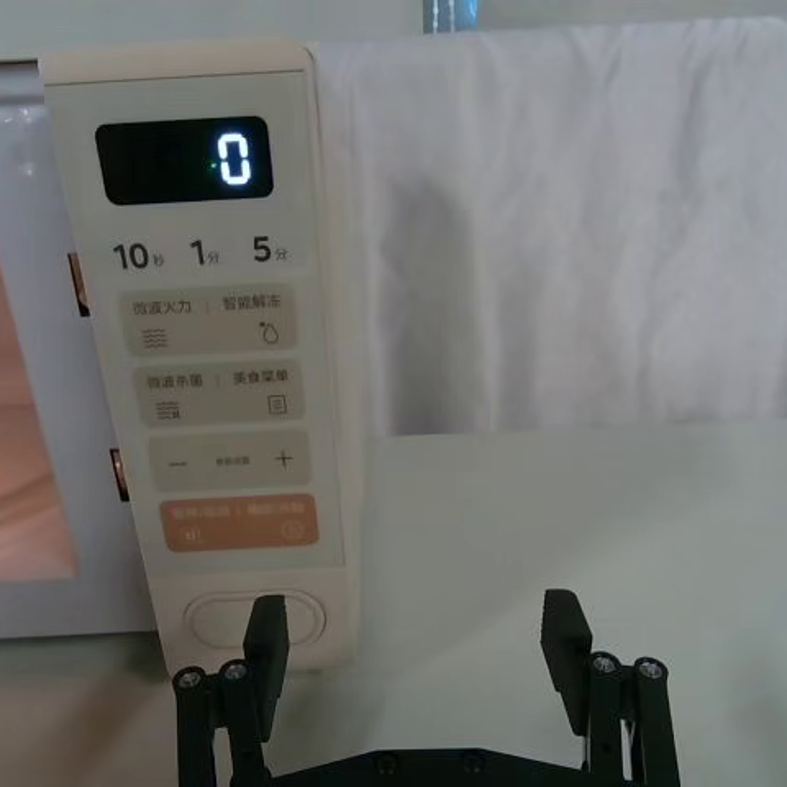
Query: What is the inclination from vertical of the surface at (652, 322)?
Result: 3 degrees
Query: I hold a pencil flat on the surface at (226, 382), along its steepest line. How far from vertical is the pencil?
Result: 2 degrees
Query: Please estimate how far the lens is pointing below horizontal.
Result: 22 degrees
